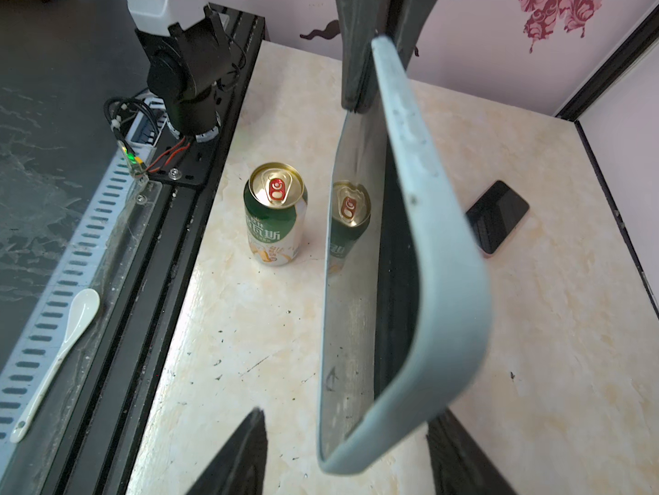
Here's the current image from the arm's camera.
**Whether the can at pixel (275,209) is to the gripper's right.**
no

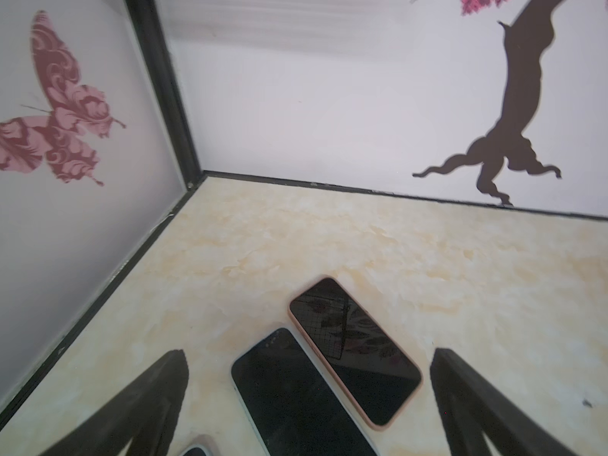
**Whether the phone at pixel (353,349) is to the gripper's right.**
yes

